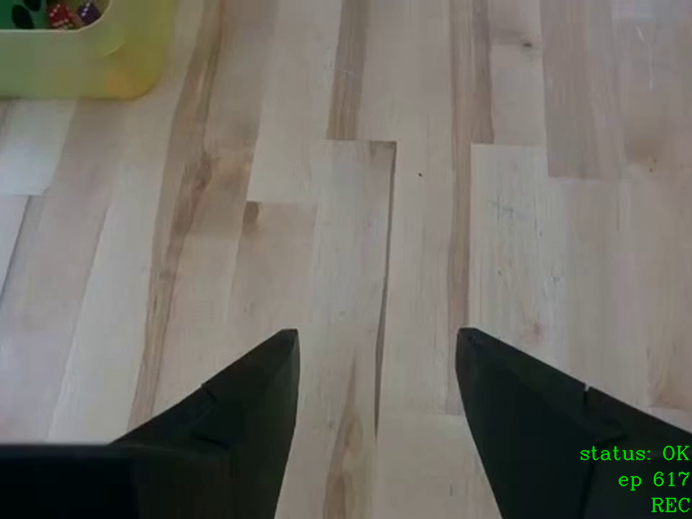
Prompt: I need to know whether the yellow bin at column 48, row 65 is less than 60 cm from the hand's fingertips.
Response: Yes

